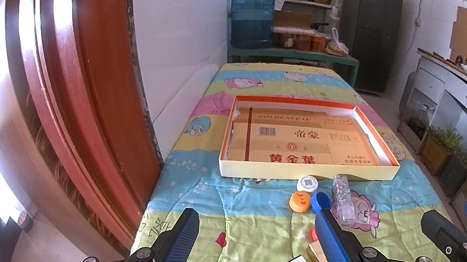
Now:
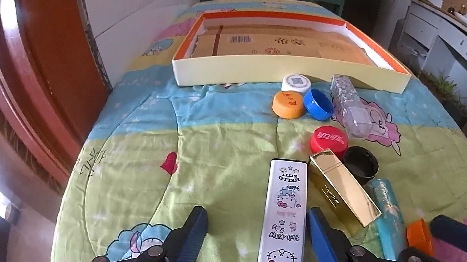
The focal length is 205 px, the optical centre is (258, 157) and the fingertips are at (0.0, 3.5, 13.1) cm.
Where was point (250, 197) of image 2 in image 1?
out of view
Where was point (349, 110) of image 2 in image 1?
[341, 208]
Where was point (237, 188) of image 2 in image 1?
[265, 261]
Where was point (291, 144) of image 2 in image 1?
[299, 232]
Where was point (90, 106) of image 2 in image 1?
[147, 179]
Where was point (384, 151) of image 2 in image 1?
[363, 235]
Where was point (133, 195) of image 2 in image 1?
[197, 258]
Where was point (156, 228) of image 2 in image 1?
out of view
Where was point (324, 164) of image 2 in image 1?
[318, 248]
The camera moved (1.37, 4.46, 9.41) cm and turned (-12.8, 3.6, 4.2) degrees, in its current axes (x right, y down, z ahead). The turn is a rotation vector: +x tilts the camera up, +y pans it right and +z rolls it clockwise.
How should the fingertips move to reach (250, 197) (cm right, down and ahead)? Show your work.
Same point in image 1: out of view, so can't triangulate
Depth ≈ 13.1 cm
Right of the camera = (x - centre x) × depth / focal length = (250 - 258) × 13.1 / 205 = -0.5 cm
Down from the camera = (y - centre y) × depth / focal length = (197 - 157) × 13.1 / 205 = 2.6 cm
From the fingertips = (right, down, depth) - fingertips = (-0.5, 2.6, 13.1) - (0.0, 3.5, 13.1) = (-0.5, -0.9, 0.0) cm
Would closing now pinch that exact spot? yes
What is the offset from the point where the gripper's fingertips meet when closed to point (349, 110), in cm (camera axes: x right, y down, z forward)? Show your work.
Same point in image 1: (341, 208)
Lens distortion: too large to triangulate
Depth ≈ 16.6 cm
Right of the camera ≈ 8.1 cm
Down from the camera ≈ -4.3 cm
From the fingertips = (right, down, depth) - fingertips = (8.1, -4.3, 16.6) - (0.0, 3.5, 13.1) = (8.1, -7.8, 3.5) cm
Would closing now pinch that exact spot? no
